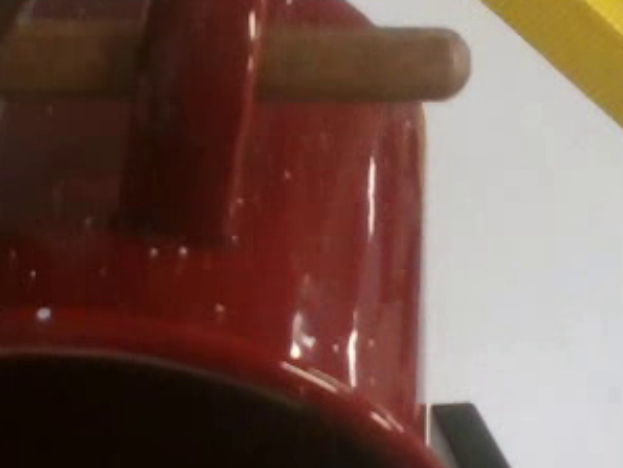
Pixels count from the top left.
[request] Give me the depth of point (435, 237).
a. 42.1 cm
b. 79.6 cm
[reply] a.
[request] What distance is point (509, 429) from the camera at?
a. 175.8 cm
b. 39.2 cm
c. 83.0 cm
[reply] b.
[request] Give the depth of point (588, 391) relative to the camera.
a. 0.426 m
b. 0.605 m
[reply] a.
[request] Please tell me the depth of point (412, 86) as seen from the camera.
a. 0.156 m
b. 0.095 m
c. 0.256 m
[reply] a.
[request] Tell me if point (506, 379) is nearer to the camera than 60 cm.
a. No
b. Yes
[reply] b.
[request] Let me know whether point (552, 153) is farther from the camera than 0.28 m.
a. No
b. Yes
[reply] b.
